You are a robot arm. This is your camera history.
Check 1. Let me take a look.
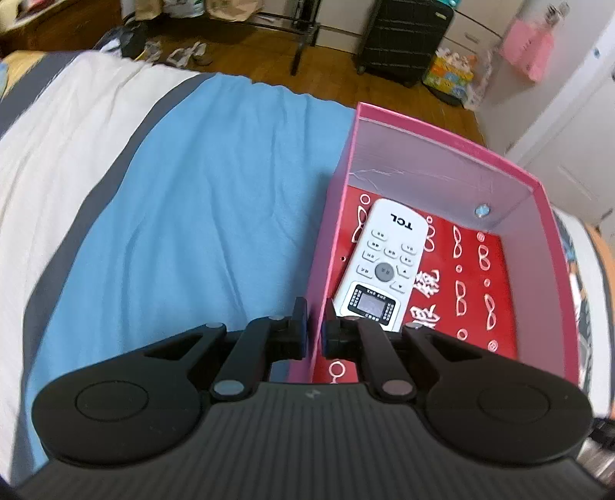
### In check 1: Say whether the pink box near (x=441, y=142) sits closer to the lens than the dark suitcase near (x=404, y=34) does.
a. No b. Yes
b

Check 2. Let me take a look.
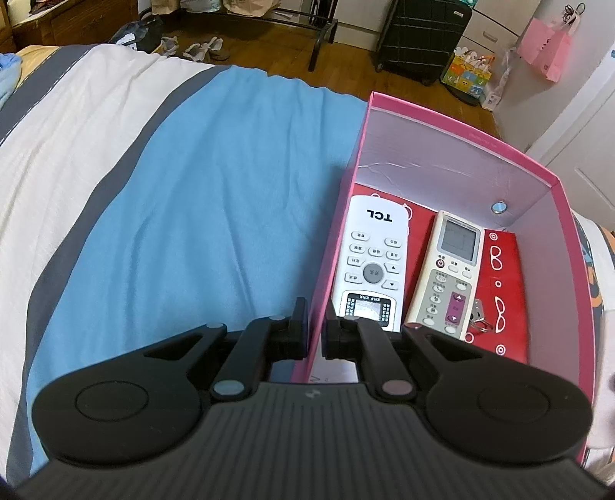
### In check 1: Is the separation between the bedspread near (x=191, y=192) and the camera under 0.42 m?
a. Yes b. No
a

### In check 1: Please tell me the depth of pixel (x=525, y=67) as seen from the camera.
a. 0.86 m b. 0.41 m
a

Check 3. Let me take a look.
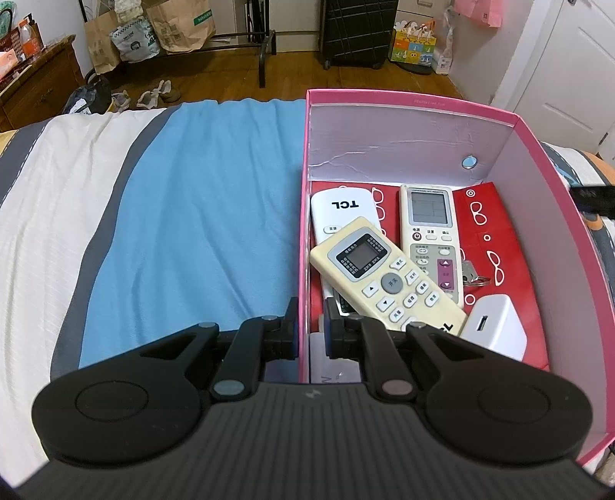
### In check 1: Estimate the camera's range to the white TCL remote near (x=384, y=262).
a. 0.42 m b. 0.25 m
b

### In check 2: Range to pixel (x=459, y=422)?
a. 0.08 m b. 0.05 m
b

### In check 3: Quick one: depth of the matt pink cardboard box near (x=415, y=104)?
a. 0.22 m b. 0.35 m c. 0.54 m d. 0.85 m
a

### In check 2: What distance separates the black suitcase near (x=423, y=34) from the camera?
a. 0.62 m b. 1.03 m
b

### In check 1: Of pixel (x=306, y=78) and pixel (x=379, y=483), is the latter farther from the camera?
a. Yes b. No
b

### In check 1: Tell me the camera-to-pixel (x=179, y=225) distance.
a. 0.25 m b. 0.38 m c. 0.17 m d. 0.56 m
a

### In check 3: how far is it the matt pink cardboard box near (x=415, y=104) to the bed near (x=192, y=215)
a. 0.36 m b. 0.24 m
b

